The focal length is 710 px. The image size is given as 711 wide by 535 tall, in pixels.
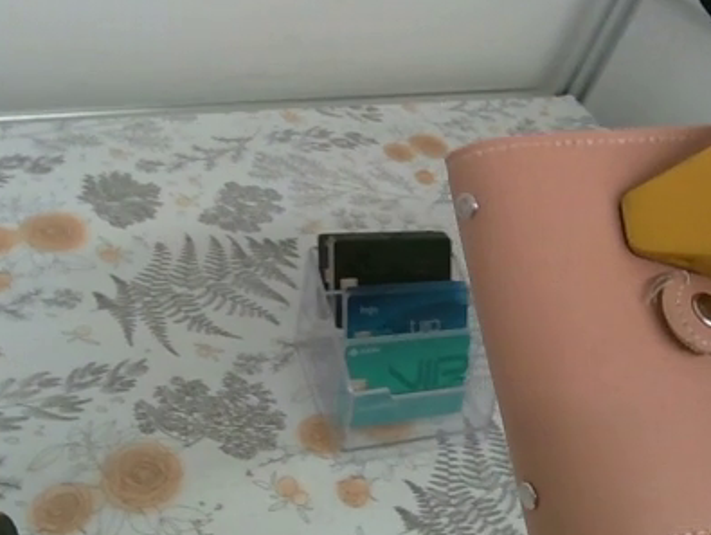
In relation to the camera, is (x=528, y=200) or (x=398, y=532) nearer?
(x=528, y=200)

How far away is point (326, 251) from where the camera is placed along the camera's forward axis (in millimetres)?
438

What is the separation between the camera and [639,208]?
0.587 ft

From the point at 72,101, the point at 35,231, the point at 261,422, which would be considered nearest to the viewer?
the point at 261,422

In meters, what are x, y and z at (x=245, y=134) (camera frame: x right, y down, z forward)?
(-0.096, -0.116, 0.620)

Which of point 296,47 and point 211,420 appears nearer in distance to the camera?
point 211,420

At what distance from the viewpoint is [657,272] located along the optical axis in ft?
0.590

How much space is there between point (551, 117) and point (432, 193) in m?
0.253

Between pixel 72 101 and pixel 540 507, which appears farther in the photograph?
pixel 72 101

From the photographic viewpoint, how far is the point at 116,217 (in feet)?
1.655

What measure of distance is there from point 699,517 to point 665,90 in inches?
31.06

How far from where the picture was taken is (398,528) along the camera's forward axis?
39.0 cm

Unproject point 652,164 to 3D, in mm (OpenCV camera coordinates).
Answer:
(78, -27, 187)

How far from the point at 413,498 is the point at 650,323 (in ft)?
0.867

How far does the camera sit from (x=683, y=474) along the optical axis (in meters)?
0.164

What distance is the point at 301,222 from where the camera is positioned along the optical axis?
0.555 m

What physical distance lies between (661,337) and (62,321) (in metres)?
0.359

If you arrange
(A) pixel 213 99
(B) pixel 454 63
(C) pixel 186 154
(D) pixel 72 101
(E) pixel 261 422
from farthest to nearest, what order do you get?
(B) pixel 454 63 → (A) pixel 213 99 → (D) pixel 72 101 → (C) pixel 186 154 → (E) pixel 261 422

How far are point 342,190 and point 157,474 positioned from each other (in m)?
0.303

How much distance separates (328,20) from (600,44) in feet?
1.177

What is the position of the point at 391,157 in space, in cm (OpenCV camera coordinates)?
(3.3, -10.1, 65.7)

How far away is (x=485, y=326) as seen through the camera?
0.608 ft

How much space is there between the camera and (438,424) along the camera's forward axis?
44.7 cm
